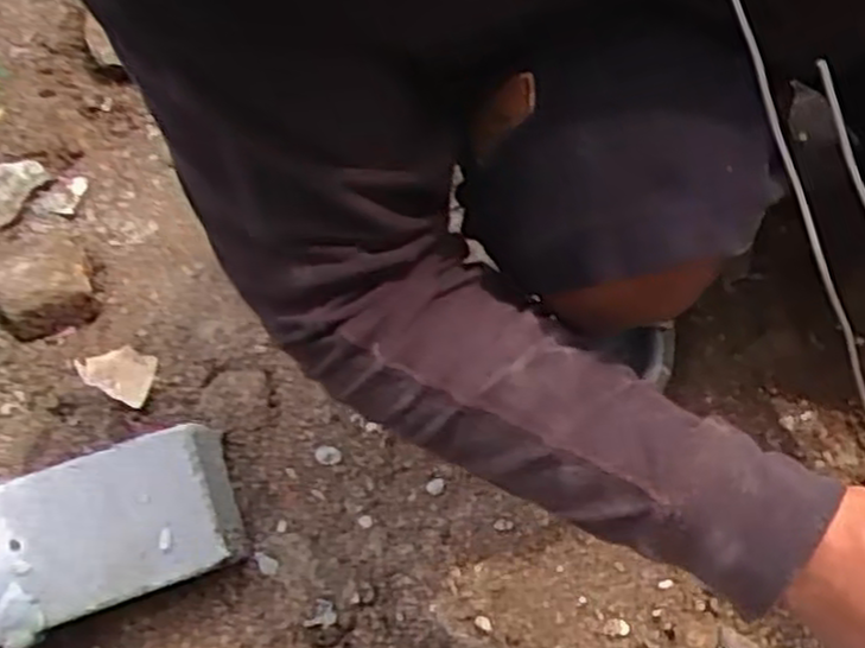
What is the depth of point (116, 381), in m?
0.687
